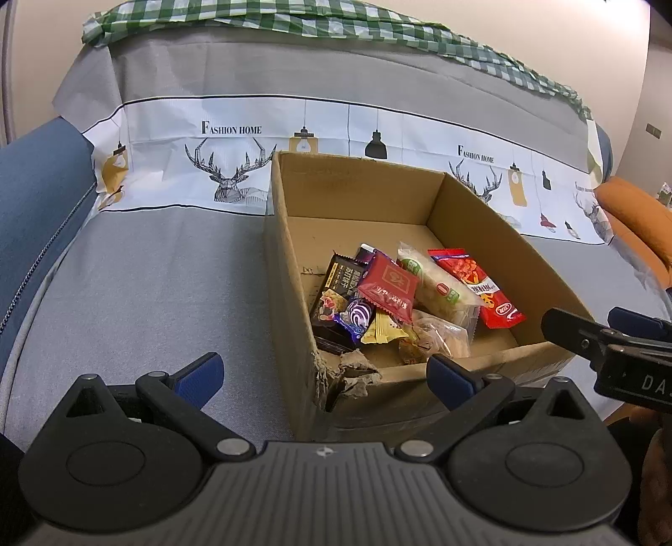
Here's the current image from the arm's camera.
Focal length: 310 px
If I'm looking through this camera, how far away is the surface at column 428, row 103? Reply in plain English. Answer: In this image, the depth of the surface at column 428, row 103 is roughly 0.664 meters.
If I'm looking through this camera, how far away is the surface at column 185, row 30? Reply in plain English. Answer: In this image, the depth of the surface at column 185, row 30 is roughly 0.440 meters.
If I'm looking through this camera, how far away is the surface at column 100, row 135? Reply in plain English. Answer: In this image, the depth of the surface at column 100, row 135 is roughly 0.410 meters.
If I'm looking through this camera, how far away is the surface at column 172, row 413? Reply in plain English. Answer: In this image, the depth of the surface at column 172, row 413 is roughly 0.069 meters.
If I'm looking through this camera, how far away is the surface at column 319, row 302? Reply in plain English. Answer: In this image, the depth of the surface at column 319, row 302 is roughly 0.303 meters.
